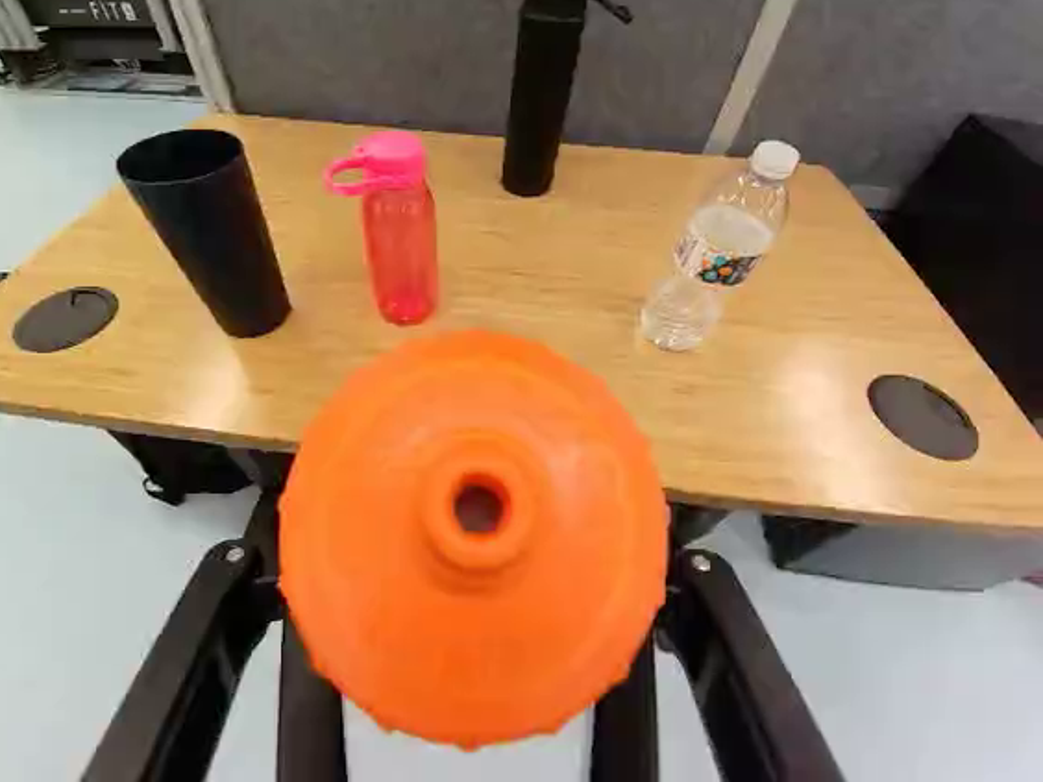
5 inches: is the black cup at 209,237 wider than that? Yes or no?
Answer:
no
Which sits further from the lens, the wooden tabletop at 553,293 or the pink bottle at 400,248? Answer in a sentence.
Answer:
The wooden tabletop is the farther one.
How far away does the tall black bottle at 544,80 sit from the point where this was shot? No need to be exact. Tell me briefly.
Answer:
Close to 20 inches.
